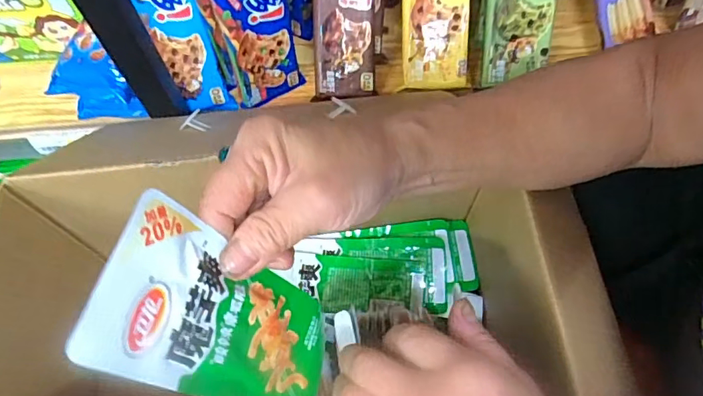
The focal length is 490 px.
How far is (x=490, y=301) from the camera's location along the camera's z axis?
442 mm

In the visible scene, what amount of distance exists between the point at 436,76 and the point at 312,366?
37.5 cm

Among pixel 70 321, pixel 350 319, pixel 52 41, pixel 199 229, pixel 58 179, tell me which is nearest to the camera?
pixel 199 229

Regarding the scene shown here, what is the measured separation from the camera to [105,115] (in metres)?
0.567

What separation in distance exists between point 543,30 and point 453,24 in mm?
95

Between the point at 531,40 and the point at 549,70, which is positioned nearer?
the point at 549,70

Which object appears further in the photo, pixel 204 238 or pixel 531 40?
pixel 531 40

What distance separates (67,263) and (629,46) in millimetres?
449

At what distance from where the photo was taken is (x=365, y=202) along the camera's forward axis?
9.22 inches

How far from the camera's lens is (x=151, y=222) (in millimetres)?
194

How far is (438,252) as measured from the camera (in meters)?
0.448

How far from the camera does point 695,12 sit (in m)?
0.579

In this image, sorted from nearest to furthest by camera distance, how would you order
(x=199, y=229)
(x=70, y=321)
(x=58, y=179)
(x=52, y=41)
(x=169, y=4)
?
(x=199, y=229)
(x=58, y=179)
(x=70, y=321)
(x=169, y=4)
(x=52, y=41)

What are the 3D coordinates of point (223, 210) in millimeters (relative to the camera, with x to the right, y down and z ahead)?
(-58, 6, 221)

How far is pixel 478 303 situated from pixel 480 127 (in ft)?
0.694

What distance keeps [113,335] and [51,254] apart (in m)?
0.252

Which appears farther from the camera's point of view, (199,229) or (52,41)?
(52,41)

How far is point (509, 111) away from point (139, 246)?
0.691 ft

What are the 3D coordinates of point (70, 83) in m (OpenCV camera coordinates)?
(-0.303, -0.122, 0.529)

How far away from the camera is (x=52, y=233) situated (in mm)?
387

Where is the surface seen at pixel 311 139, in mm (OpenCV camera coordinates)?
(-18, -26, 226)

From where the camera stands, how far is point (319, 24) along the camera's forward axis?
1.787 ft

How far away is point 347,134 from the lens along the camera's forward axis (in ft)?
0.765
